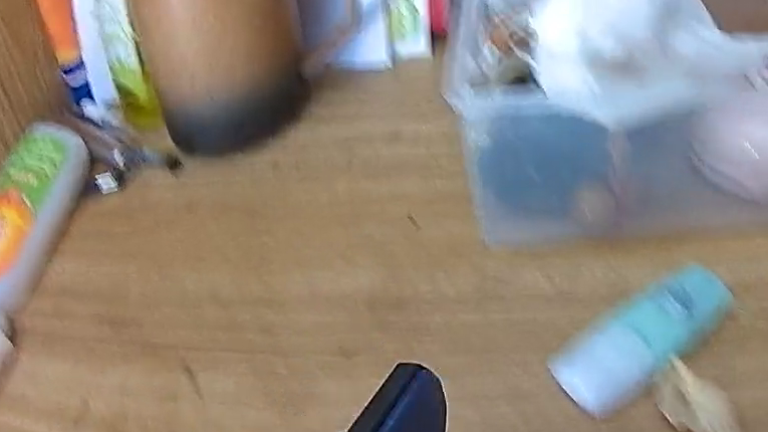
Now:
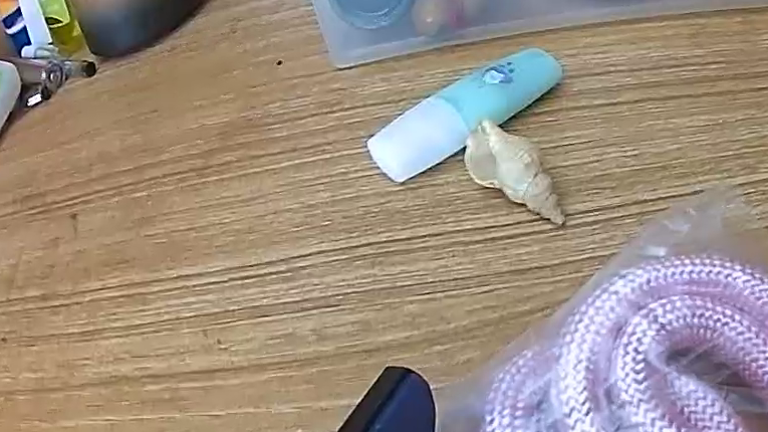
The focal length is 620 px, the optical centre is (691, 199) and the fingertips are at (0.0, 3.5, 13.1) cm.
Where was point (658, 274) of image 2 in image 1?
out of view
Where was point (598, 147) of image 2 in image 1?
[767, 381]
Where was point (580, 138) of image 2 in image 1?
[750, 370]
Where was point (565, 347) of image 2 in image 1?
out of view
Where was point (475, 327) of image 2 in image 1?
out of view
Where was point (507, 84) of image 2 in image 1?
[688, 317]
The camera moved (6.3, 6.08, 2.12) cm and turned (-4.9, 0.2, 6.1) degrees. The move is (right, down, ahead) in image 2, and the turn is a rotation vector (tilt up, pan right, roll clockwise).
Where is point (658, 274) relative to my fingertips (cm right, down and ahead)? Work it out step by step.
Match in image 1: out of view, so can't triangulate
Depth by eye ≈ 12.9 cm
Right of the camera = (x - centre x) * depth / focal length = (658 - 691) * 12.9 / 620 = -0.7 cm
Down from the camera = (y - centre y) * depth / focal length = (274 - 199) * 12.9 / 620 = 1.6 cm
Offset = (right, down, depth) - fingertips = (-0.7, 1.6, 12.9) - (0.0, 3.5, 13.1) = (-0.7, -1.9, -0.2) cm
Would closing now pinch that exact spot? no
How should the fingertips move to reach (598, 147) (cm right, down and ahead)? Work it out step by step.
Match in image 1: (767, 381)
Lens distortion: small
Corrected for the turn = (767, 381) rotated by (4.9, -0.2, -6.1) degrees = (779, 316)
Parallax in x = 779 - 598 = 181 px
Pixels from centre = 779 - 691 = 88 px
Depth = (focal length * move right - pixels from centre * move ahead) / parallax = (620 * 6.3 - 88 * 2.12) / 181 = (3906 - 186.56) / 181 = 3719.44 / 181 = 20.5 cm
Right of the camera = (x - centre x) * depth / focal length = (598 - 691) * 20.5 / 620 = -3.1 cm
Down from the camera = (y - centre y) * depth / focal length = (147 - 199) * 20.5 / 620 = -1.7 cm
Offset = (right, down, depth) - fingertips = (-3.1, -1.7, 20.5) - (0.0, 3.5, 13.1) = (-3.1, -5.2, 7.4) cm
Would closing now pinch that exact spot? no
